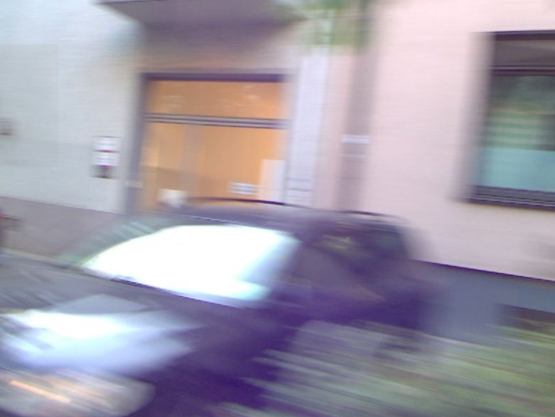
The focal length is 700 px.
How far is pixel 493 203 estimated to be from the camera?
817 centimetres

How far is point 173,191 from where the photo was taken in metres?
12.4

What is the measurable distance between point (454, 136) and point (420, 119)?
1.56 feet

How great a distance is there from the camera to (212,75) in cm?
1054

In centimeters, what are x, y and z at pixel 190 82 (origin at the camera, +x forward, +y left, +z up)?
(1112, 138, 192)

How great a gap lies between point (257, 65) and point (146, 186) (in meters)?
2.84

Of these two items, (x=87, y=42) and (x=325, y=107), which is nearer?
(x=325, y=107)

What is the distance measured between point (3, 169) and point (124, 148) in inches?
115

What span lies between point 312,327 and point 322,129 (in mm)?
5508

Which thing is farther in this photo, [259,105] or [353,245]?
[259,105]

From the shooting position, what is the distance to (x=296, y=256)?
455 centimetres

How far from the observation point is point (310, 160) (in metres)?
9.58

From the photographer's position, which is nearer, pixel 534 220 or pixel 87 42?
pixel 534 220

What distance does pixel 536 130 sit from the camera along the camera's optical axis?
8681 millimetres

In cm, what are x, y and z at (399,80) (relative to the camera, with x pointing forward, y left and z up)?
(889, -153, 155)

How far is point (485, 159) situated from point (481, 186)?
396 mm

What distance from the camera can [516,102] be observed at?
880 cm

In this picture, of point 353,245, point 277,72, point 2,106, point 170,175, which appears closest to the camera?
point 353,245

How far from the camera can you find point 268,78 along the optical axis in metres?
10.2

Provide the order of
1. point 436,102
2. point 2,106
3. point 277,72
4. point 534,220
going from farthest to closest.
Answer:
point 2,106, point 277,72, point 436,102, point 534,220

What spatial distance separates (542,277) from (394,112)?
264cm

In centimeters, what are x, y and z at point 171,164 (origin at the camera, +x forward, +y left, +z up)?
(1242, 187, 76)

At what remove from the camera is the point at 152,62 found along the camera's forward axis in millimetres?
11127
